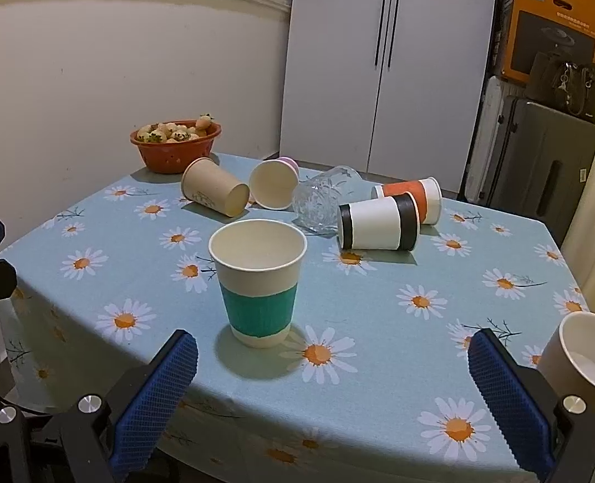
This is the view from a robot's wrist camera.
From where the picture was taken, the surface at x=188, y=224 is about 18.2 inches away.
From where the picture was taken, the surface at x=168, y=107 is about 39.9 inches away.
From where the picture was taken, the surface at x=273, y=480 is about 11.7 inches away.
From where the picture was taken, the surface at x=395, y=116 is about 62.1 inches away.
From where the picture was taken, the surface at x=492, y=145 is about 49.9 inches away.
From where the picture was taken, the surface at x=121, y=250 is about 15.6 inches away.
